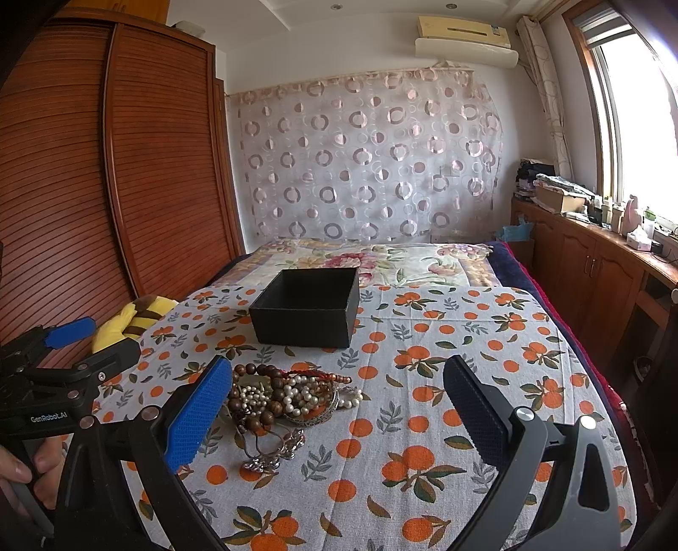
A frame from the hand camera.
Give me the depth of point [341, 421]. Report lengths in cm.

22.1

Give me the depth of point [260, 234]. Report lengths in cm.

241.5

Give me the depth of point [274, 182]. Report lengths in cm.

217.2

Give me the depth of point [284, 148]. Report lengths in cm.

202.2

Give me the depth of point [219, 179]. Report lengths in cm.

126.8

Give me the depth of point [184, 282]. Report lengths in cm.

106.9

